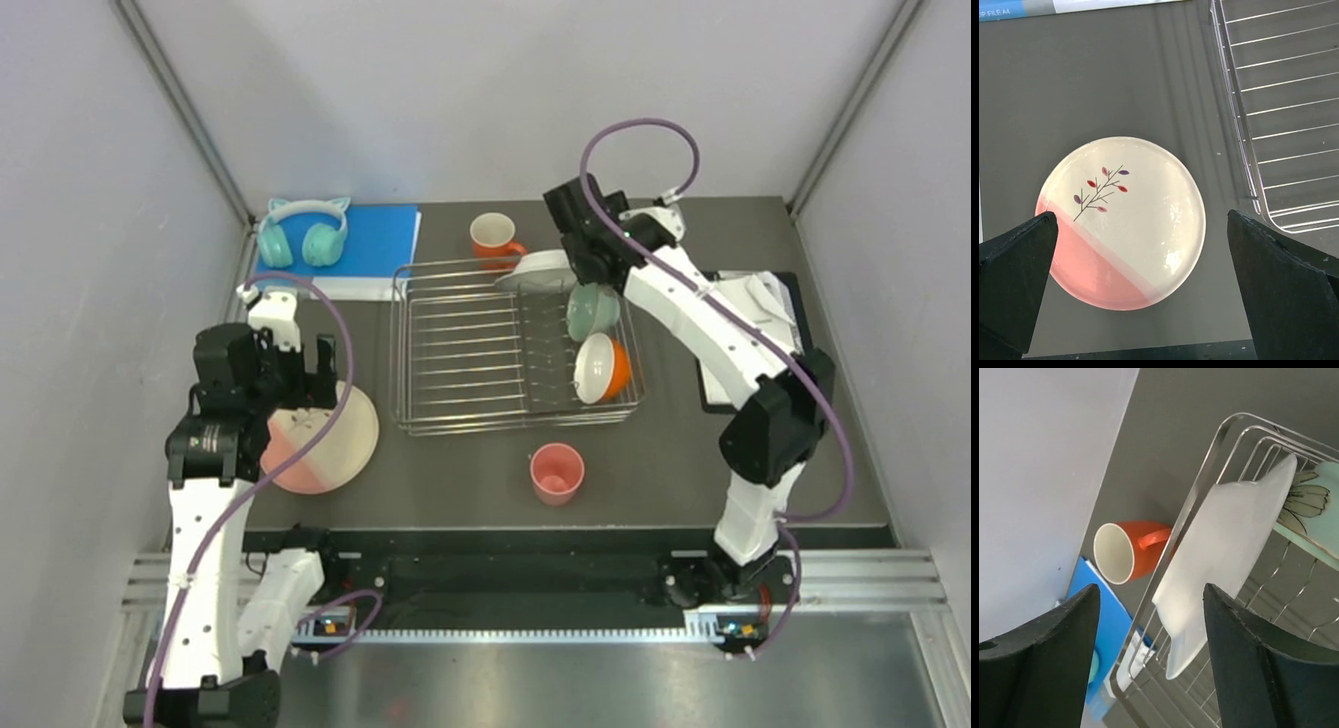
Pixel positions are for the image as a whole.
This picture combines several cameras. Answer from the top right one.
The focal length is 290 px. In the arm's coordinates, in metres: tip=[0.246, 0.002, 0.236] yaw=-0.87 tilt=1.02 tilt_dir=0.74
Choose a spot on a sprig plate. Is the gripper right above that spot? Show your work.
Sprig plate: at (1120, 244)
Where the gripper would land: (1154, 221)
Offset right in the image ≈ -0.042 m
Offset up in the image ≈ -0.027 m
Image right, in the arm's axes = (cos(yaw), sin(yaw)) = (cos(-0.87), sin(-0.87)) = (0.645, -0.764)
Image up, in the arm's axes = (-sin(yaw), cos(yaw)) = (0.764, 0.645)
Move = offset right × image right + offset up × image up = -0.042 × (0.645, -0.764) + (-0.027) × (0.764, 0.645) = (-0.048, 0.015) m
Goal = tip + move = (0.246, 0.002) + (-0.048, 0.015) = (0.198, 0.017) m
Distance to move = √((-0.048)² + 0.015²) = 0.050 m
Lined up (within 0.02 m)? 0.050 ≥ 0.02, so no
